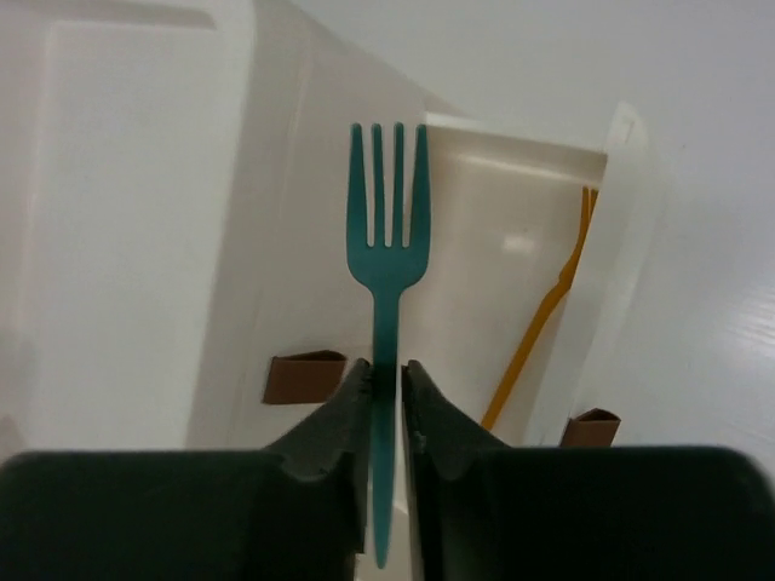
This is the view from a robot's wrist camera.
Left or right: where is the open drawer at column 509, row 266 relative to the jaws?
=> Right
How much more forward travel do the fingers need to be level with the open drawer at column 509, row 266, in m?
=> 0.132 meters
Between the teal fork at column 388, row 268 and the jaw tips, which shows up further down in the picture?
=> The jaw tips
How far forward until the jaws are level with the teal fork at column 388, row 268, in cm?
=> 1.3 centimeters
